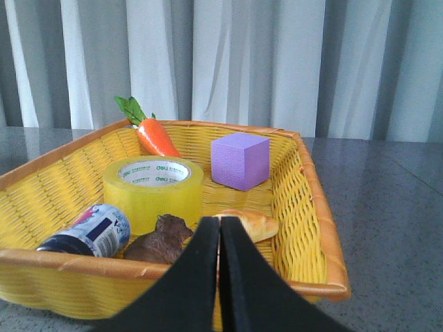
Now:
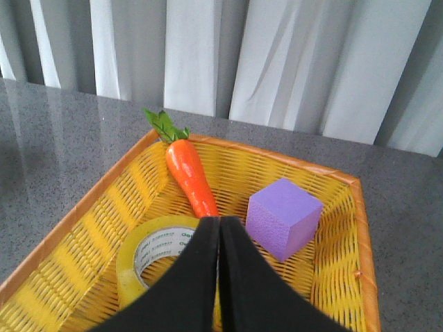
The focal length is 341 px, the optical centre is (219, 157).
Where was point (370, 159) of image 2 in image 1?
[313, 143]
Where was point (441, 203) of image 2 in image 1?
[375, 160]
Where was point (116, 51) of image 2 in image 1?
[88, 84]
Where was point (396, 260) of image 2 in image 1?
[342, 188]
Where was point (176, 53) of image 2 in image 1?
[139, 80]
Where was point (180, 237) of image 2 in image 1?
[156, 172]
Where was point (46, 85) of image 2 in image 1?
[25, 126]
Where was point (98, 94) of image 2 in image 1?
[73, 128]
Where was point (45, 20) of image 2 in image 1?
[26, 66]
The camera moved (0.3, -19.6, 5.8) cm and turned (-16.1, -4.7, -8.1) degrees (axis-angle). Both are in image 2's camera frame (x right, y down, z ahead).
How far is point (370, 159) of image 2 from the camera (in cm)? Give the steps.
In image 1: (313, 143)
Lens distortion: small
Without the rotation = (313, 143) rotated by (16.1, 4.7, 8.1) degrees = (358, 59)
Parallax in y = 59 − 159 = -100 px
Pixels from centre = 59 − 157 = -98 px
Depth = (focal length × move down − pixels from centre × move ahead) ÷ parallax = (341 × (-19.6) − (-98) × 5.8) ÷ (-100) = (-6683.6 − (-568.4)) ÷ (-100) = -6115.2 ÷ (-100) = 61.2 cm
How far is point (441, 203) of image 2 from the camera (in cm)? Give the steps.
In image 1: (375, 160)
Lens distortion: small
Without the rotation = (375, 160) rotated by (16.1, 4.7, 8.1) degrees = (420, 86)
Parallax in y = 86 − 203 = -117 px
Pixels from centre = 86 − 157 = -71 px
Depth = (focal length × move down − pixels from centre × move ahead) ÷ parallax = (341 × (-19.6) − (-71) × 5.8) ÷ (-117) = (-6683.6 − (-411.8)) ÷ (-117) = -6271.8 ÷ (-117) = 53.6 cm
